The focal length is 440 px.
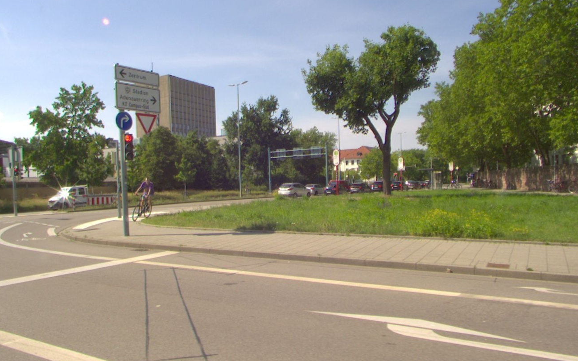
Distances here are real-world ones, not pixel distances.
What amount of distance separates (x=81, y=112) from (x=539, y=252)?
192 feet

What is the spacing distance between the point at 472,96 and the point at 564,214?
91.7 feet

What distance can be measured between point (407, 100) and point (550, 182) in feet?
67.1

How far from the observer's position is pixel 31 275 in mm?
7973

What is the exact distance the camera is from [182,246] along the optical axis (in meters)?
11.3

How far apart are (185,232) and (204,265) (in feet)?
17.2

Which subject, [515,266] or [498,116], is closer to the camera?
[515,266]

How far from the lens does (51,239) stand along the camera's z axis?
14271mm

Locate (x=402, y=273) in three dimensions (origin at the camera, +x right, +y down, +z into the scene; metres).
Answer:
(2.08, 1.64, 8.15)

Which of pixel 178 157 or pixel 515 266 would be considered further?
pixel 178 157

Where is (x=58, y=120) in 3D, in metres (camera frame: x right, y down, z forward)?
(-28.85, -7.22, 53.27)

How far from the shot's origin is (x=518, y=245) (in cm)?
1000

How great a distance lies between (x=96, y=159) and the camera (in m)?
55.5

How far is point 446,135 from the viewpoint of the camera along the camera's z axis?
177 ft

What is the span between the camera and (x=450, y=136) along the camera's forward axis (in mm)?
55114

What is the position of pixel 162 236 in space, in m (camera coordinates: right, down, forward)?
(-3.91, 1.67, 13.21)

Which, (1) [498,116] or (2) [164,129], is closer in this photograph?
(1) [498,116]

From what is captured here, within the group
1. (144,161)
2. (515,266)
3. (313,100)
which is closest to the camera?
(515,266)

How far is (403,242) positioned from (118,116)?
9.21 meters

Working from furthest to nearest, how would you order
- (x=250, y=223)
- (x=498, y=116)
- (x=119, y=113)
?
1. (x=498, y=116)
2. (x=250, y=223)
3. (x=119, y=113)

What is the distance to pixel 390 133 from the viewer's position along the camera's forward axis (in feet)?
94.1

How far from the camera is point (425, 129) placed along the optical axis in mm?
65815

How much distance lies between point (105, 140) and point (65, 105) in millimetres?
8522
